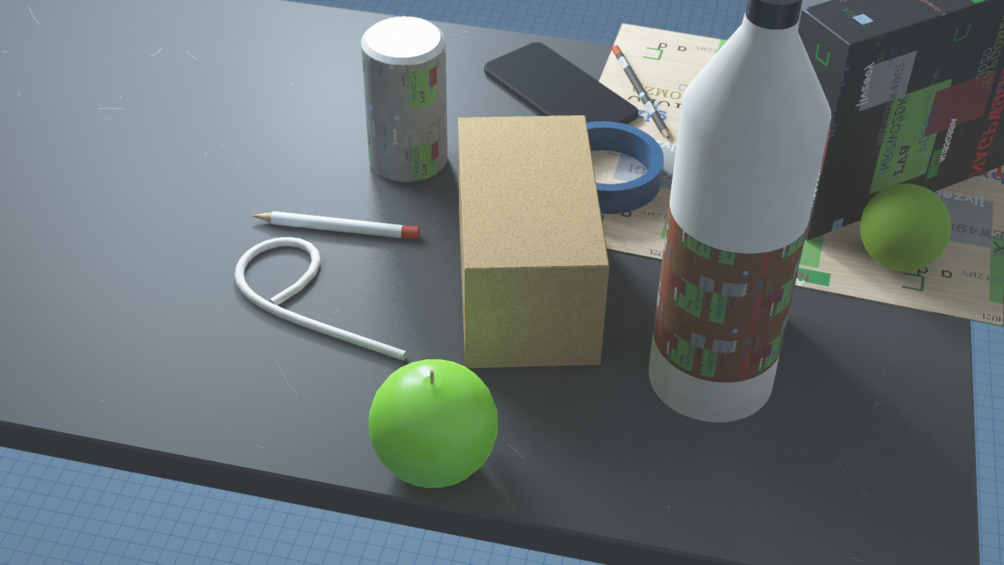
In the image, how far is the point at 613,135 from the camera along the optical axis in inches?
44.99

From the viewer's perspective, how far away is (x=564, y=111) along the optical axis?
1.181 metres

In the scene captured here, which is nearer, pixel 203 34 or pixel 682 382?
pixel 682 382

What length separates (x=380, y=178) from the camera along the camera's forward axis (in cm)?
112.5

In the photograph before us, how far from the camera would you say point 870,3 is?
3.240 ft

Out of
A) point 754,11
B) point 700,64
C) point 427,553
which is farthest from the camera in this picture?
point 427,553

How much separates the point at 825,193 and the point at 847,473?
0.796 ft

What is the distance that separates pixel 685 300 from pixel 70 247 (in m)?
0.491

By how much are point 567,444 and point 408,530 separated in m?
1.156

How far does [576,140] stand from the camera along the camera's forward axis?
1.004m

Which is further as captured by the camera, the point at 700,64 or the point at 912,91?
the point at 700,64

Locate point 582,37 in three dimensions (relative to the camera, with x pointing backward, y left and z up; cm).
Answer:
(-302.4, -18.0, 54.6)

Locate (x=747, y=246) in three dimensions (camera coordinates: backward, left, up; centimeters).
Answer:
(-82.3, -14.9, 2.2)

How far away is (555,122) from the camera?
3.350 ft

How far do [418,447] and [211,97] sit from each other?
499 mm

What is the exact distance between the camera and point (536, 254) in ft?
2.988

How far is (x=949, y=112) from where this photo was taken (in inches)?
41.68

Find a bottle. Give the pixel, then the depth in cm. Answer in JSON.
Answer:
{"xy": [738, 217], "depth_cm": 80.9}
